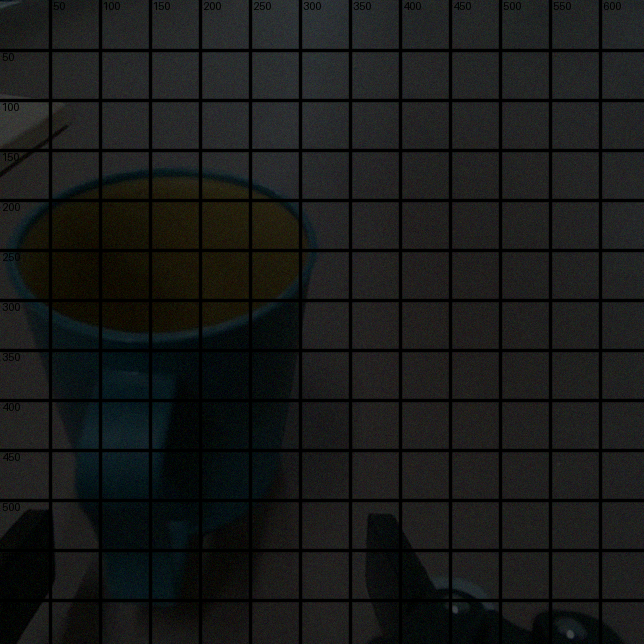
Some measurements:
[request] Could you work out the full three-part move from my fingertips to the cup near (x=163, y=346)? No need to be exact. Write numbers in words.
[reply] Left by one centimetre / up by six centimetres / back by five centimetres
